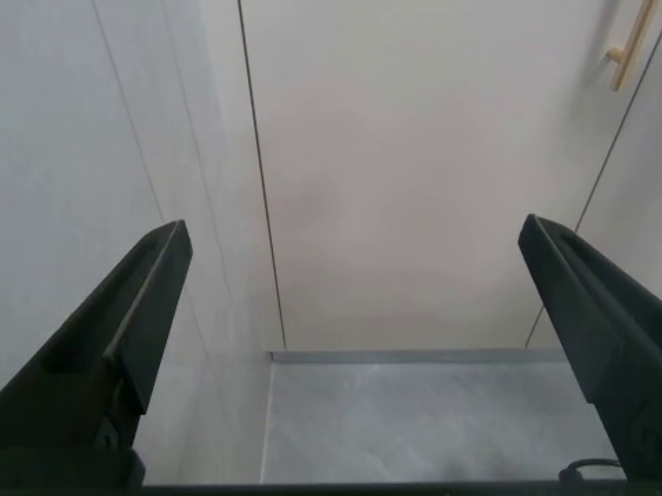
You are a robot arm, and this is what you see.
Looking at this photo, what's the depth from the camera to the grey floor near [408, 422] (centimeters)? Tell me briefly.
Estimated at 74 cm.
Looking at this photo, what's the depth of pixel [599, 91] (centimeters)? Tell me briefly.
Estimated at 51 cm.
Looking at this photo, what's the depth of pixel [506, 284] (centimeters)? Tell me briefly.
Estimated at 71 cm.
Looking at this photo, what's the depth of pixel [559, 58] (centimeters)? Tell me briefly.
Estimated at 49 cm.
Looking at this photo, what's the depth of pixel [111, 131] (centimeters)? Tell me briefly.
Estimated at 29 cm.
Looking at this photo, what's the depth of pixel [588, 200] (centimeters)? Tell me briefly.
Estimated at 61 cm.
